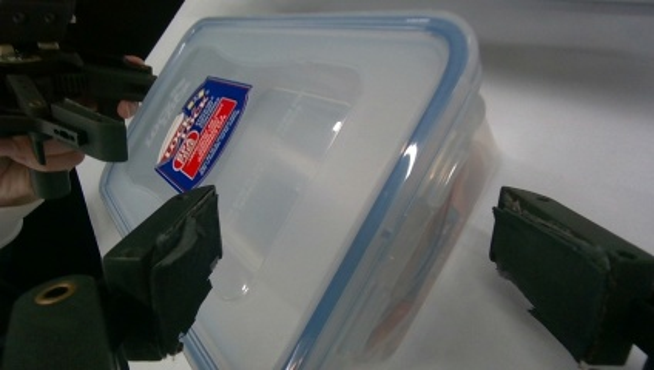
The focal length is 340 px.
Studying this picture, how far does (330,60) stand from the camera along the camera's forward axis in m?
0.112

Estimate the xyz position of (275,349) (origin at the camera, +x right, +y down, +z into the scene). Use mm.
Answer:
(-13, 43, 86)

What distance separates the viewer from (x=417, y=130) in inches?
3.36

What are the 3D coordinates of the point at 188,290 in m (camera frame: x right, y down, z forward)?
(-0.030, 0.023, 0.073)

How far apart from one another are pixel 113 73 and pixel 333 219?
0.733ft

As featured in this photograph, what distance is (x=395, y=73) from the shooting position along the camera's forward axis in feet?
0.312

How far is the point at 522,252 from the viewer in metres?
0.081

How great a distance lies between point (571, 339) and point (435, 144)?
5.1 cm

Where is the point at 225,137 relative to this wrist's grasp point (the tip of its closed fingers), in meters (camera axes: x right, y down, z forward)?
(-0.048, -0.025, 0.017)

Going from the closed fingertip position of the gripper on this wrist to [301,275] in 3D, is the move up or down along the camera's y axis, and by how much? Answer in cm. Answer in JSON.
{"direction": "down", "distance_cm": 1.8}

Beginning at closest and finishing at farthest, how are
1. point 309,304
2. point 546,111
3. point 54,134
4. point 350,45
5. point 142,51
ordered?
point 309,304, point 350,45, point 546,111, point 54,134, point 142,51

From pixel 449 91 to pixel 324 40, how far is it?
54 mm

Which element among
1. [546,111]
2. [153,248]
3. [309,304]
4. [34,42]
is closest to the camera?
[153,248]

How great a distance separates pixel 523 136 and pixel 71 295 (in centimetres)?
15.1

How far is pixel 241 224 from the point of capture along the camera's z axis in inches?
4.26

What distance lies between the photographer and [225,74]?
14.9 cm

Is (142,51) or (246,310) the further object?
(142,51)

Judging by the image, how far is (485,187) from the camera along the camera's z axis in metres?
0.136

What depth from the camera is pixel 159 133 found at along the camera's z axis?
0.170 meters

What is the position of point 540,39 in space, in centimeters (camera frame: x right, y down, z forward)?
(9.2, -6.2, 14.3)

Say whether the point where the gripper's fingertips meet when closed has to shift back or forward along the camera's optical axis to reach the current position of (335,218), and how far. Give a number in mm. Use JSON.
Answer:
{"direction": "back", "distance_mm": 23}

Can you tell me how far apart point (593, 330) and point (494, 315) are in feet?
0.192

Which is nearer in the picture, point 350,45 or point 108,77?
point 350,45

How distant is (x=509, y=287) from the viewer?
119 millimetres

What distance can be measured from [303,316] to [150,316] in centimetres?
3.6

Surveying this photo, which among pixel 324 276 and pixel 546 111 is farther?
pixel 546 111

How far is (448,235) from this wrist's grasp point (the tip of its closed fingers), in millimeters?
51
